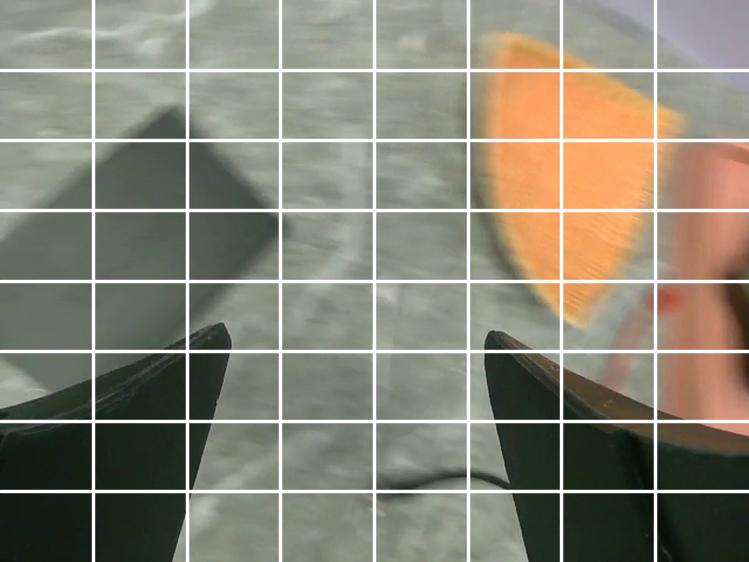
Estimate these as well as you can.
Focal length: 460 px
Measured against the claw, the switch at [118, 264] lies left.
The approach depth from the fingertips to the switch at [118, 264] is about 8.6 centimeters.
